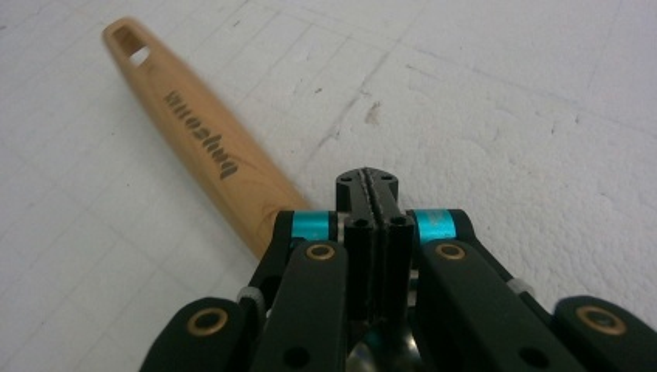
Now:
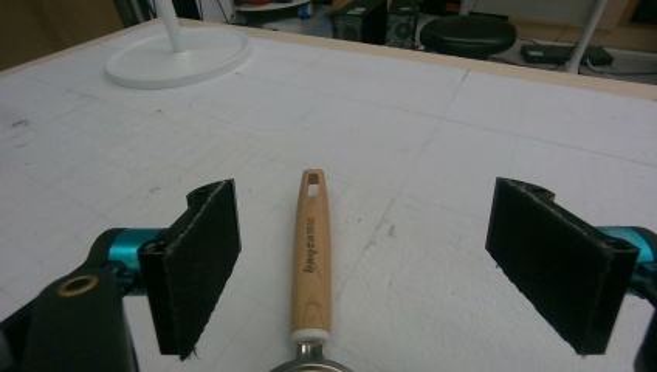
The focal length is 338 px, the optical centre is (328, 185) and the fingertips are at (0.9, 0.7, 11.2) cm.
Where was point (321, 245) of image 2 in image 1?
[223, 129]
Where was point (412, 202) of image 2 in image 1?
[421, 59]
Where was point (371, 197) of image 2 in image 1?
[347, 49]
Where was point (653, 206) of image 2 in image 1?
out of view
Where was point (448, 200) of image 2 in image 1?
[488, 59]
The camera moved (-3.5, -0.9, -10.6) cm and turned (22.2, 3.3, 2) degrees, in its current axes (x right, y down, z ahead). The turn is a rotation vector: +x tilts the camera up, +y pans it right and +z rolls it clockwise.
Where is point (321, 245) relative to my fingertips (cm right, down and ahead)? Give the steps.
Same point in image 1: (223, 129)
Lens distortion: small
Without the rotation = (223, 129) rotated by (-22.2, -3.3, -2) degrees = (200, 266)
Shift in x = 200 − 321 = -121 px
Pixels from centre = 200 − 328 = -128 px
Depth = (focal length × move right − pixels from centre × move ahead) ÷ shift = (338 × (-3.5) − (-128) × (-10.6)) ÷ (-121) = (-1183 − 1356.8) ÷ (-121) = -2539.8 ÷ (-121) = 21.0 cm
Right of the camera = (x − centre x) × depth ÷ focal length = (321 − 328) × 21.0 ÷ 338 = -0.4 cm
Down from the camera = (y − centre y) × depth ÷ focal length = (245 − 185) × 21.0 ÷ 338 = 3.7 cm
Offset = (right, down, depth) − fingertips = (-0.4, 3.7, 21.0) − (0.9, 0.7, 11.2) = (-1.3, 3.0, 9.8) cm
If I closed now, would that point be between the fingertips? no
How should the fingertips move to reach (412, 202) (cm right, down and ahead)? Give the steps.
Same point in image 1: (421, 59)
Lens distortion: small
Without the rotation = (421, 59) rotated by (-22.2, -3.3, -2) degrees = (393, 194)
Shift in x = 393 − 412 = -19 px
Pixels from centre = 393 − 328 = 65 px
Depth = (focal length × move right − pixels from centre × move ahead) ÷ shift = (338 × (-3.5) − 65 × (-10.6)) ÷ (-19) = (-1183 − (-689)) ÷ (-19) = -494 ÷ (-19) = 26.0 cm
Right of the camera = (x − centre x) × depth ÷ focal length = (412 − 328) × 26.0 ÷ 338 = 6.5 cm
Down from the camera = (y − centre y) × depth ÷ focal length = (202 − 185) × 26.0 ÷ 338 = 1.3 cm
Offset = (right, down, depth) − fingertips = (6.5, 1.3, 26.0) − (0.9, 0.7, 11.2) = (5.6, 0.6, 14.8) cm
If I closed now, would that point be between the fingertips? no
